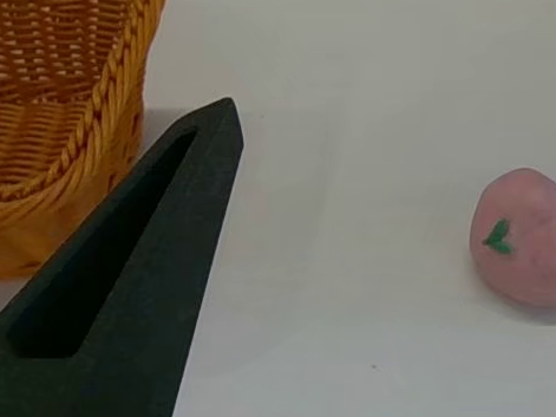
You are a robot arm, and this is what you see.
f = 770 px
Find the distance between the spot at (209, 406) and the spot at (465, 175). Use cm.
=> Approx. 18 centimetres.
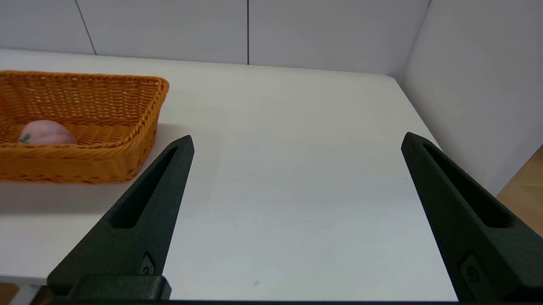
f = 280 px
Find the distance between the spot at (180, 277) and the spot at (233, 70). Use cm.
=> Approx. 53 centimetres.
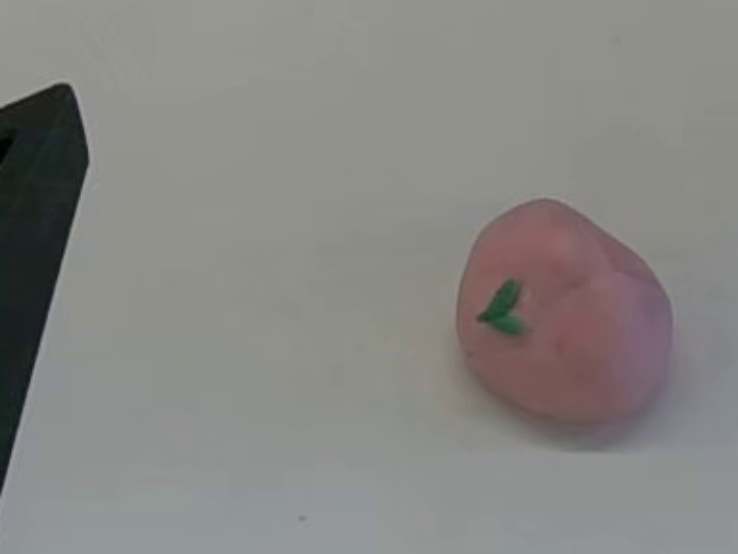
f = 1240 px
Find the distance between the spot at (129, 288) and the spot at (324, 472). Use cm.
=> Approx. 10 centimetres.
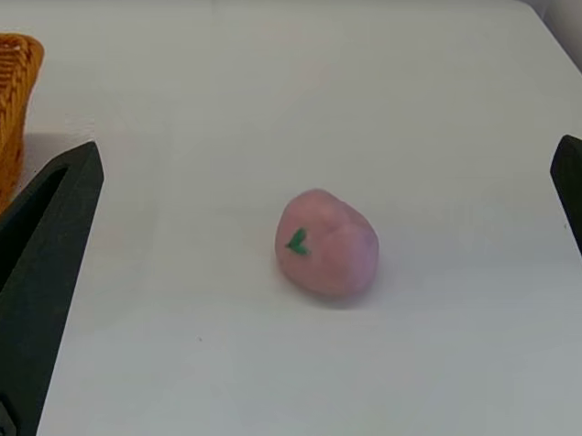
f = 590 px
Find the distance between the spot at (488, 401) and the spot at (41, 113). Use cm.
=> Approx. 42 centimetres.
